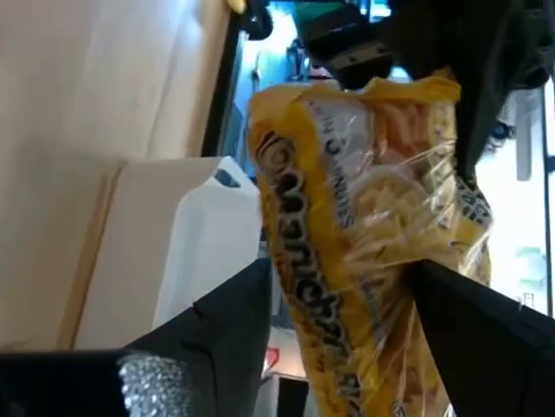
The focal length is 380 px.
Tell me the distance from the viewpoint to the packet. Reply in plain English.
9.6 cm, roughly.
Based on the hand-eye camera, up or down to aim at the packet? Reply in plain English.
Camera frame says up.
